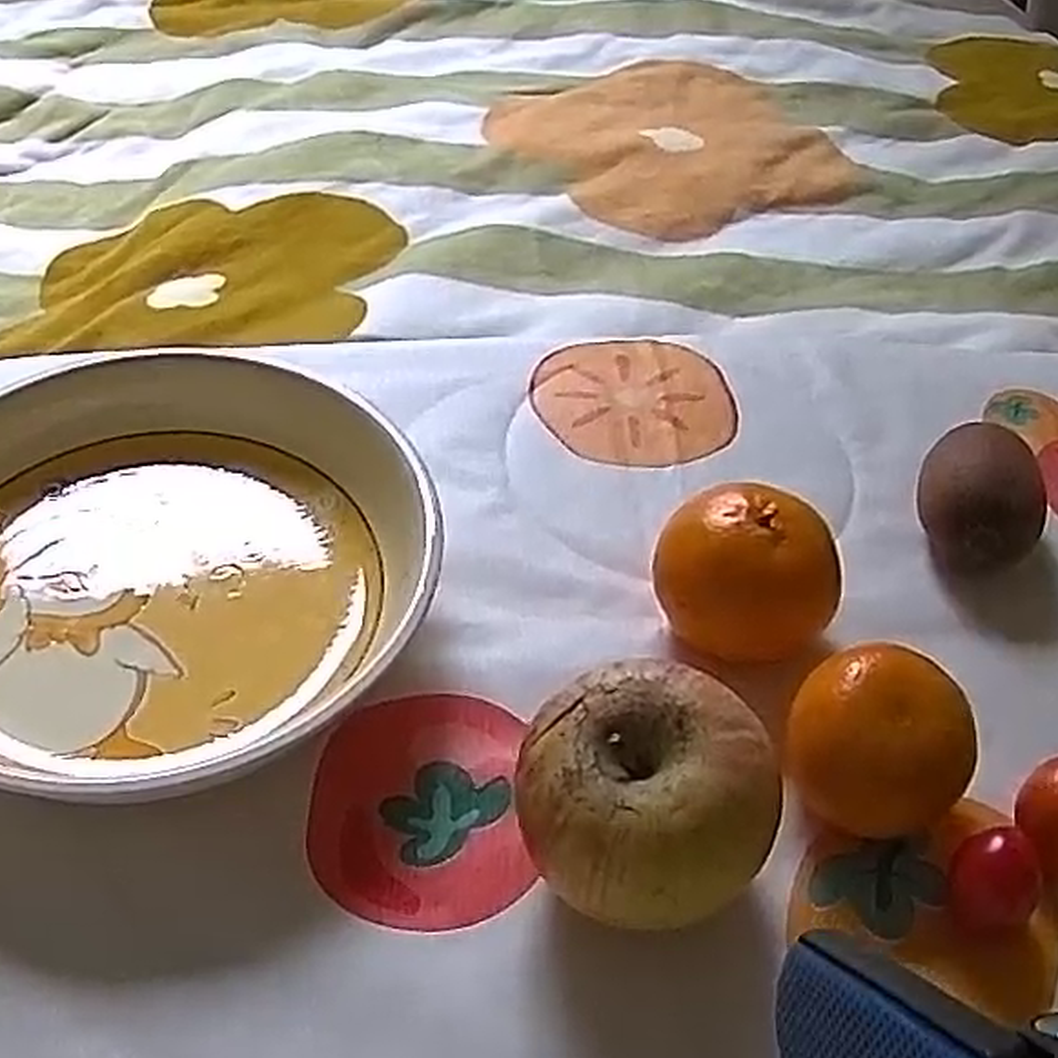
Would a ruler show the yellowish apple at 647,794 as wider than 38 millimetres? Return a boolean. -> true
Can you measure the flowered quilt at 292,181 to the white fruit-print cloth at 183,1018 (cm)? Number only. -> 75.3
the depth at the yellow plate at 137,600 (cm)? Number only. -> 45.8
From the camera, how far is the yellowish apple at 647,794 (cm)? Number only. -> 34.1
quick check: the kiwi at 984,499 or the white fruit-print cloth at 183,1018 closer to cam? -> white fruit-print cloth
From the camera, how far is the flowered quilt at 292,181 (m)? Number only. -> 0.972
